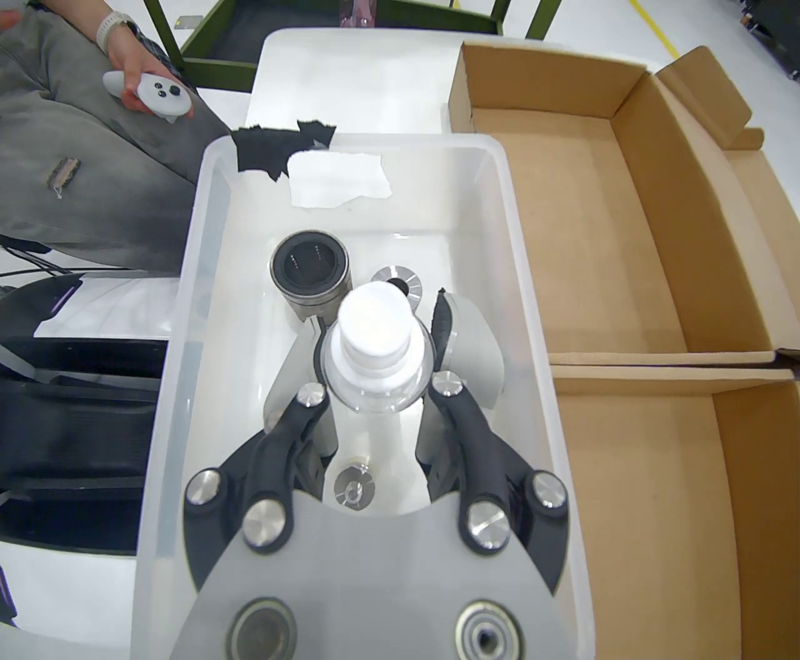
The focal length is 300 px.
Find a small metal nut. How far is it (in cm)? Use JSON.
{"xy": [355, 490], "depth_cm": 21.5}
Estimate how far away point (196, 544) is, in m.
0.059
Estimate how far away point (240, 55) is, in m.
0.620
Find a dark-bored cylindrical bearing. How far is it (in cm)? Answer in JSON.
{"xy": [309, 269], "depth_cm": 22.8}
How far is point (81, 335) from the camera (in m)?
0.457
